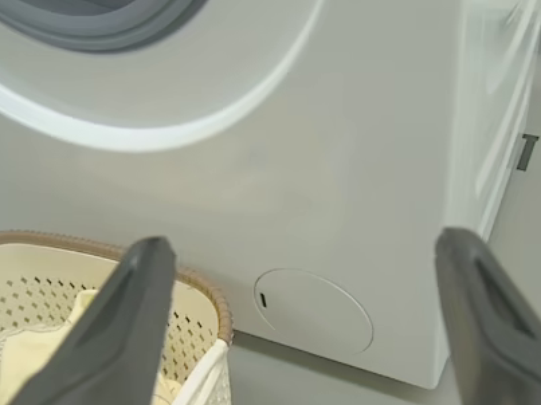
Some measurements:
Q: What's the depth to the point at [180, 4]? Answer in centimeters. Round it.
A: 43
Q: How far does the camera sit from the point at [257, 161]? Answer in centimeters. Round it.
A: 46
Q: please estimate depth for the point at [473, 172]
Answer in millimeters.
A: 447
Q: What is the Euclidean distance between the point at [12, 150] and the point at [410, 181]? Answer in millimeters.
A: 360
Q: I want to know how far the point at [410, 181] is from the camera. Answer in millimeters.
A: 414
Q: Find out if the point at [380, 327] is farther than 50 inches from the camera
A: no
